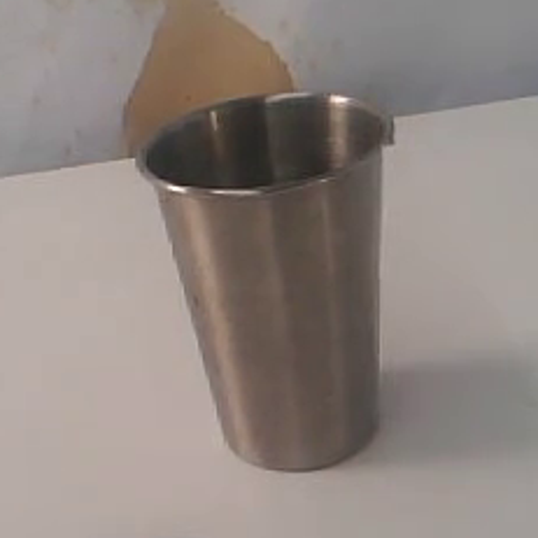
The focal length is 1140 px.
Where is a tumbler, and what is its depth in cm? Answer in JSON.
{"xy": [275, 280], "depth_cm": 38.9}
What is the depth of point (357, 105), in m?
0.41
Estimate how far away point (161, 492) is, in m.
0.45
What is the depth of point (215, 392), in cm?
44.8
